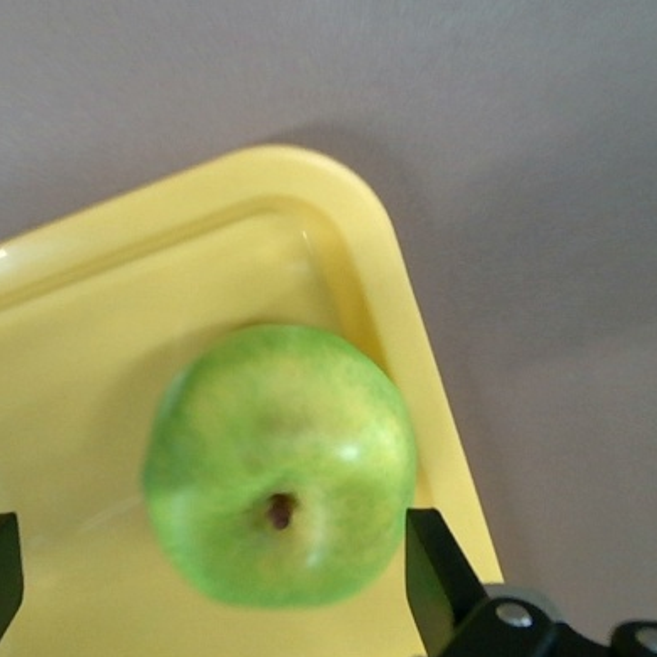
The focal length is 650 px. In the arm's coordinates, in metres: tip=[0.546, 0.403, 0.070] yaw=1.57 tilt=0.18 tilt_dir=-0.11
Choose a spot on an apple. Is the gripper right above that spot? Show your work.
Apple: pixel (280, 464)
Going straight down, the gripper lands at: (215, 510)
Error right in the picture ≈ 0.017 m
Error up in the picture ≈ 0.012 m
Picture right, in the arm's axes = (cos(yaw), sin(yaw)) = (cos(1.57), sin(1.57)) = (0.001, 1.000)
Picture up, in the arm's axes = (-sin(yaw), cos(yaw)) = (-1.000, 0.001)
Move = error right × picture right + error up × picture up = 0.017 × (0.001, 1.000) + 0.012 × (-1.000, 0.001) = (-0.012, 0.017) m
New position = tip + move = (0.546, 0.403) + (-0.012, 0.017) = (0.534, 0.420) m
Distance to move = √((-0.012)² + 0.017²) = 0.021 m
Lined up (within 0.02 m)? 0.021 ≥ 0.02, so no
